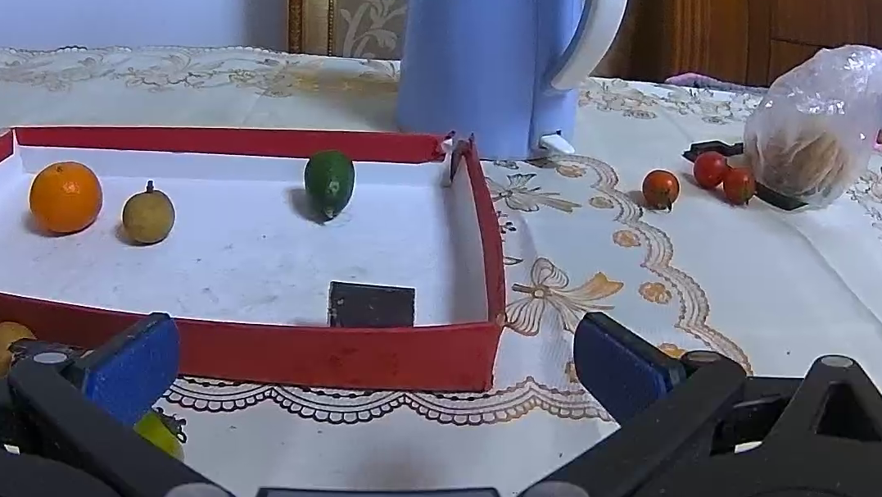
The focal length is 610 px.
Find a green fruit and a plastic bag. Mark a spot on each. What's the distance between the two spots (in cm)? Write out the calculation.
Green fruit: pixel (327, 175), depth ≈ 35.4 cm
Plastic bag: pixel (810, 134), depth ≈ 35.6 cm
Difference across the image ≈ 33.7 cm
Depth difference = 35.6 - 35.4 = 0.2 cm
Distance = √(difference across the image² + depth difference²) = √(33.7² + 0.2²) = 33.7 cm
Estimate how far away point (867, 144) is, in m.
0.37
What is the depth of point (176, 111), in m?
0.53
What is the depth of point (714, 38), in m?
0.99
